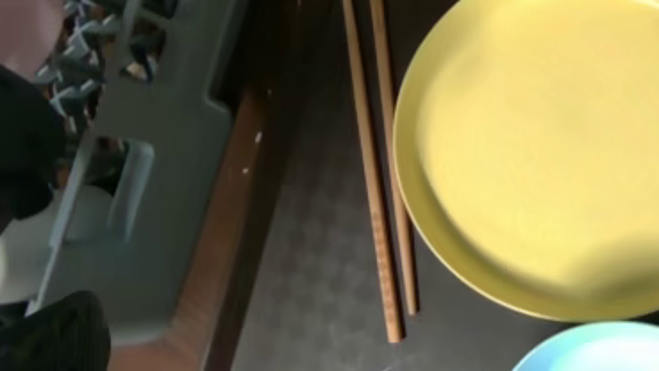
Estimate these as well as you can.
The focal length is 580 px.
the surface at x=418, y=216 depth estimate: 31.6 cm.
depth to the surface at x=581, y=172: 29.1 cm.
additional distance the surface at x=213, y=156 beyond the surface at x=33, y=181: 20.1 cm.
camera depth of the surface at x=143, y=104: 33.9 cm.
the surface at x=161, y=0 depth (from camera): 33.7 cm.
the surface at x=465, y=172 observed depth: 32.0 cm.
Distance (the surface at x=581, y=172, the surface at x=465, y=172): 6.2 cm.
